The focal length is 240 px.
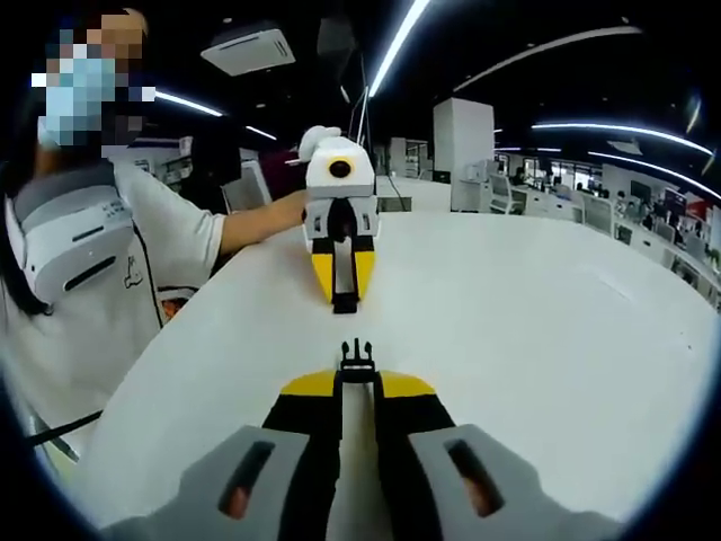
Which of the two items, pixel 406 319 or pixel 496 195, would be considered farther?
pixel 496 195

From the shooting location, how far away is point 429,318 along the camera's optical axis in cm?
20.2

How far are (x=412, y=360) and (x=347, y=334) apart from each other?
0.058 metres

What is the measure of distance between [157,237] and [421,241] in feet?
1.520

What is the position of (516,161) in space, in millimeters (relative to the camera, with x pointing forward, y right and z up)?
(4417, 3798, 2602)

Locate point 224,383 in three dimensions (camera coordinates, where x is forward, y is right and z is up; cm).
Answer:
(13.3, -9.5, -8.1)

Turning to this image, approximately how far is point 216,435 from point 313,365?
85mm

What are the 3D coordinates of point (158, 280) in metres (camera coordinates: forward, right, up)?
(0.315, -0.367, -0.021)

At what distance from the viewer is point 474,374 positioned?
0.448 feet

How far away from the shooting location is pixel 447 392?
0.416 feet

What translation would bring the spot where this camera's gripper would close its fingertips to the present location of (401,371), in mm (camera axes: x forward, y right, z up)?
(21, 17, -14)

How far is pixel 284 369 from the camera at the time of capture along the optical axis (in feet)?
0.497

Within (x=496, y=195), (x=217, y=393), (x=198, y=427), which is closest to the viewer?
(x=198, y=427)

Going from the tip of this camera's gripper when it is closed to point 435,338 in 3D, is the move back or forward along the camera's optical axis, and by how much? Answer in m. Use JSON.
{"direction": "forward", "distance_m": 0.048}

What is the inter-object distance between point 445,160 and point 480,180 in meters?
1.122

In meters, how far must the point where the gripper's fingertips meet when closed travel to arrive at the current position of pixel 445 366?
0.054

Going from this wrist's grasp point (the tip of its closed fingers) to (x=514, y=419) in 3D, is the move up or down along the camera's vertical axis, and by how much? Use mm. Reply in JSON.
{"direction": "down", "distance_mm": 34}

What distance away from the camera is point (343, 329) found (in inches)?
7.64

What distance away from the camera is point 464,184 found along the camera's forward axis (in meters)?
4.258

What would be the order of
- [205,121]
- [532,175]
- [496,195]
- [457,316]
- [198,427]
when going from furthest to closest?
[532,175] → [205,121] → [496,195] → [457,316] → [198,427]

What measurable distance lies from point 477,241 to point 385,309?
11.02 inches

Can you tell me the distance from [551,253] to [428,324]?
0.346 meters

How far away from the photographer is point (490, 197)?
3212mm

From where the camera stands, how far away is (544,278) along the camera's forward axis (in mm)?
253

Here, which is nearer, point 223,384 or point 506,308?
point 223,384

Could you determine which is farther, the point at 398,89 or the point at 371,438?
the point at 398,89

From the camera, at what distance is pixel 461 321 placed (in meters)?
0.192
